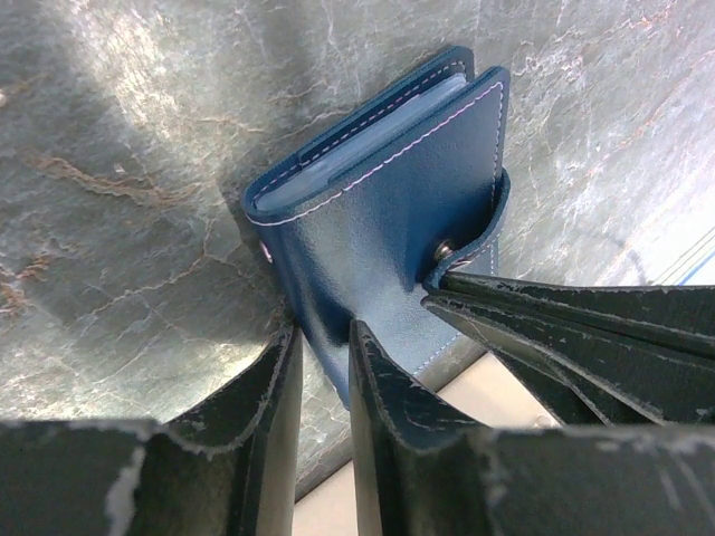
* **the wallet ahead of fingertips along the gripper's pointing direction:** 1 cm
* **lateral correction for the wallet:** right
